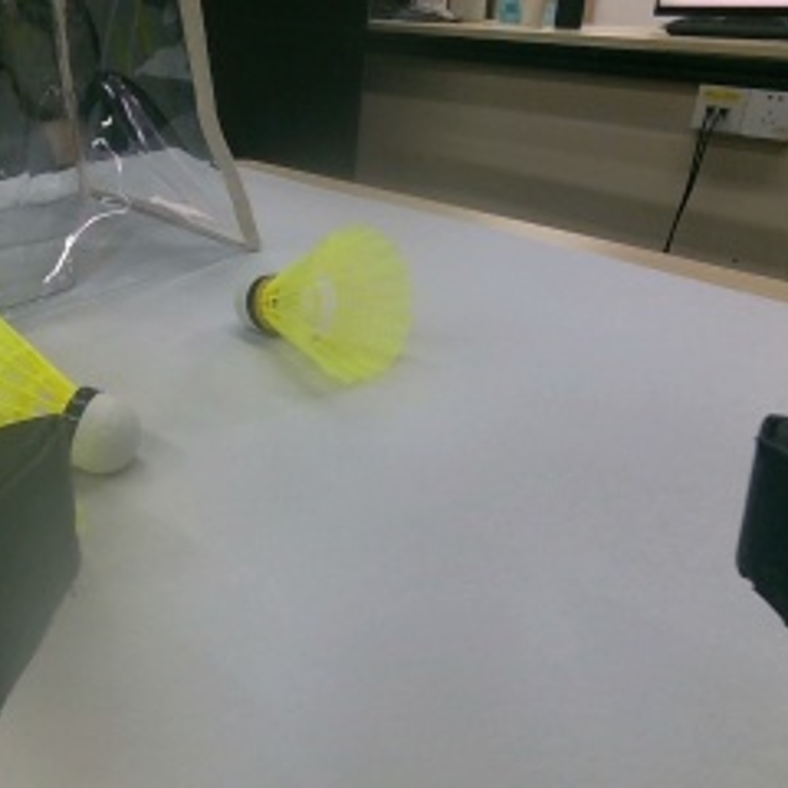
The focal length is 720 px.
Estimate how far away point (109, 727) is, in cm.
16.1
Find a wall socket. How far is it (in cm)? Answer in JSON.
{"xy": [763, 109], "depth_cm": 125.2}
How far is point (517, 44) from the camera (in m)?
1.511
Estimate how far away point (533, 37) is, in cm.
145.8
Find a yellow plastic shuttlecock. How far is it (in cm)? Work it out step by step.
Location: (333, 303)
Endpoints: (305, 258), (376, 376)
Apparent size = √((376 - 305)² + (376 - 258)²) = 138 px
Real size ≈ 5.9 cm
Distance from the camera = focal length · real size / apparent size = 720 · 5.9 / 138 = 30.8 cm
